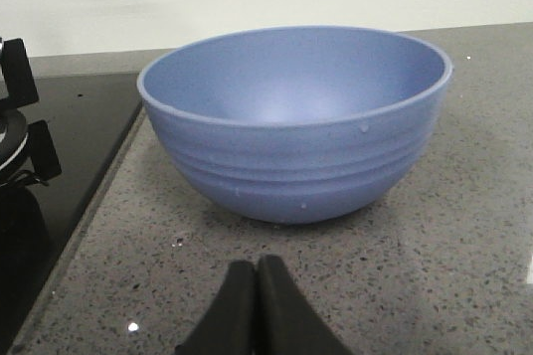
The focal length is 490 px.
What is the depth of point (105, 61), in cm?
54.1
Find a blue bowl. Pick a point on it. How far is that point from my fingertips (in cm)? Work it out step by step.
Where the fingertips would meet: pixel (262, 294), depth ≈ 11.7 cm
Blue bowl: pixel (291, 124), depth ≈ 19.0 cm
Ahead = object depth - fingertip depth = 19.0 - 11.7 = 7.3 cm
Right of the fingertips ≈ 1.2 cm
Down from the fingertips ≈ -4.6 cm
Total distance = √(ahead² + right² + down²) = √(7.3² + 1.2² + (-4.6)²) = 8.7 cm
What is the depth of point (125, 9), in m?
0.555
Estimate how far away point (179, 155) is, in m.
0.218
